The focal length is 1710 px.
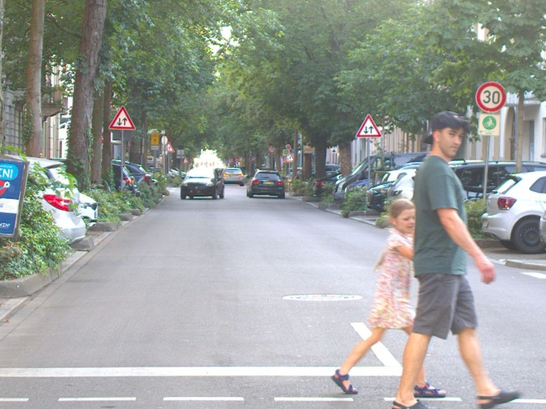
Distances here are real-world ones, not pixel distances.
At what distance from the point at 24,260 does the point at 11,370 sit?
6.79m

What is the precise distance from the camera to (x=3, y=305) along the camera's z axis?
17.4 m

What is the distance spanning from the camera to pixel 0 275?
54.5 ft

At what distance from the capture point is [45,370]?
12.4 m

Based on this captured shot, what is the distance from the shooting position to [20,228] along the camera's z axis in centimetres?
1957

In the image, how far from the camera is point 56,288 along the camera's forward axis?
19.8 m

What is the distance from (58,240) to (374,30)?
153ft

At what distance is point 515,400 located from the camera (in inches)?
428

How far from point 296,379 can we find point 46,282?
7.90 meters

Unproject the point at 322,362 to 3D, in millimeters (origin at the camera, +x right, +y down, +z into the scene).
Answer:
(368, 1164, 12752)

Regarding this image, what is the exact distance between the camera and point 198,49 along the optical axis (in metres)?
52.7

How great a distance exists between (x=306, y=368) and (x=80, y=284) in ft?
27.9

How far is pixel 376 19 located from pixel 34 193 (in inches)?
1903

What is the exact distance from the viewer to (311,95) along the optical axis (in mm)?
76050

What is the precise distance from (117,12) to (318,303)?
21.6m

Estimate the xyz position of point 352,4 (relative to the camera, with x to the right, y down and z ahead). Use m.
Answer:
(3.16, -7.93, 68.36)

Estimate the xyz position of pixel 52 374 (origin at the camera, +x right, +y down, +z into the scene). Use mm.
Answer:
(-1549, 1187, 11995)

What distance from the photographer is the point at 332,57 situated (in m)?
66.7
